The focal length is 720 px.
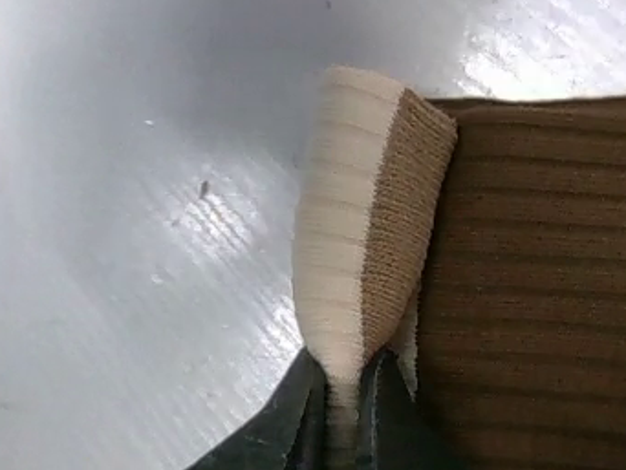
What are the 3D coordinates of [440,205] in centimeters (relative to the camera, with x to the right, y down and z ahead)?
(2.6, -0.6, 14.7)

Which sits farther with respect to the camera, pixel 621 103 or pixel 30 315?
pixel 30 315

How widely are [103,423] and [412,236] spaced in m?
0.092

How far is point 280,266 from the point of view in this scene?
0.164 metres

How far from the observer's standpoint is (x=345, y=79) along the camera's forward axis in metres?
0.135

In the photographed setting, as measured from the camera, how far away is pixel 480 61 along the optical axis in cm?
15.2

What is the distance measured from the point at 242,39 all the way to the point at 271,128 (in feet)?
0.077

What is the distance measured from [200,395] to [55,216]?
0.061 meters

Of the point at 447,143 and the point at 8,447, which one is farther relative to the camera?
the point at 8,447

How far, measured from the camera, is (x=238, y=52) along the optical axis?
0.571 feet

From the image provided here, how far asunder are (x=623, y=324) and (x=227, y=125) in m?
0.099

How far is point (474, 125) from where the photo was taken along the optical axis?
14.6 centimetres

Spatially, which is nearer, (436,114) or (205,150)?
(436,114)

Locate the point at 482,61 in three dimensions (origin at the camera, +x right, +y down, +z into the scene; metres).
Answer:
(0.036, -0.037, 0.152)

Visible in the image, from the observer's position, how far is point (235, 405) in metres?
0.165

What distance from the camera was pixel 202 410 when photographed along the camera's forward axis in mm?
168

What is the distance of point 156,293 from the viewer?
175mm

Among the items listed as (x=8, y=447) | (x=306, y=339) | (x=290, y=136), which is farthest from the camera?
(x=8, y=447)

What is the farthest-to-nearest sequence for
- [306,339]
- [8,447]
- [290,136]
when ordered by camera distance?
[8,447] → [290,136] → [306,339]

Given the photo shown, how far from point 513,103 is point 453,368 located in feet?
0.183

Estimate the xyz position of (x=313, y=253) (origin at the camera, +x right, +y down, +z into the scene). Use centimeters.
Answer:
(0.0, 0.4, 13.5)

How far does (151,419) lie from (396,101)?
95 mm

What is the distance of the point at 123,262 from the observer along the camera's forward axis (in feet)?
0.589
